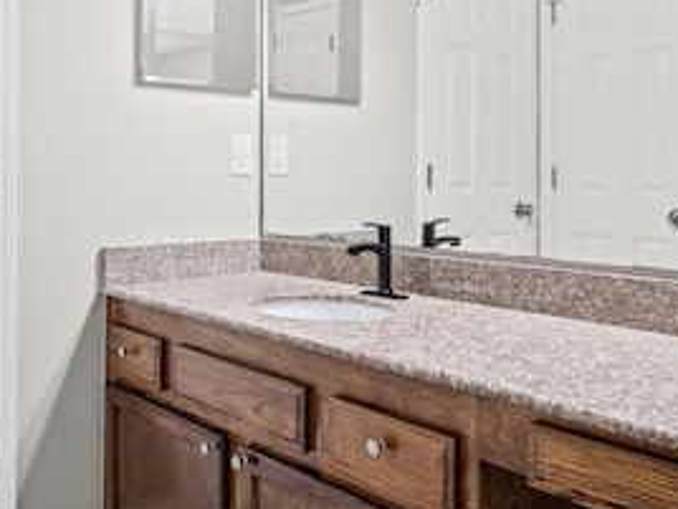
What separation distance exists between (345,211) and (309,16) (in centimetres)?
60

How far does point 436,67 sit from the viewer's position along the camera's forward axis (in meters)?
1.99

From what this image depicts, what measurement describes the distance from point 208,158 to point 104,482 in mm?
951

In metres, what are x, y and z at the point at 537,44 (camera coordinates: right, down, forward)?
(0.45, -0.48, 1.74)

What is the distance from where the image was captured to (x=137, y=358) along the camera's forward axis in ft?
6.56

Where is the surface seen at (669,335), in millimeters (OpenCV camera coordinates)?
(624, 147, 1531)

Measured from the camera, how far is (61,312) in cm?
206

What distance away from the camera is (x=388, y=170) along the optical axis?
215cm

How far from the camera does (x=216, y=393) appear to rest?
5.62 feet

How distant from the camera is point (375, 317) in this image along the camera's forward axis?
72.3 inches

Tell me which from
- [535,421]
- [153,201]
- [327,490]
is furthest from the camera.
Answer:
[153,201]

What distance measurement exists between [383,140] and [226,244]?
22.9 inches

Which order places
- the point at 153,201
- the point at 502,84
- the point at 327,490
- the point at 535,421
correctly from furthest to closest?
the point at 153,201 > the point at 502,84 > the point at 327,490 > the point at 535,421

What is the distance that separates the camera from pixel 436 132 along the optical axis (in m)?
2.00

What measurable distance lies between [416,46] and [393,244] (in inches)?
21.1

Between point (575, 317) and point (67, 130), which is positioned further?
point (67, 130)

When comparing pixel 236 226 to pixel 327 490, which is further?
pixel 236 226

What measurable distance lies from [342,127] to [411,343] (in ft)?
3.26

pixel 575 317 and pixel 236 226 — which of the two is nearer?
pixel 575 317

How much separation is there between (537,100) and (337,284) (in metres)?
0.77

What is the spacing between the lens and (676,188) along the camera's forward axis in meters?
1.55

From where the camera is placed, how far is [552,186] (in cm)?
175

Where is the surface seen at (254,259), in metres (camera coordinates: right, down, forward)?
(-0.27, 0.01, 2.44)
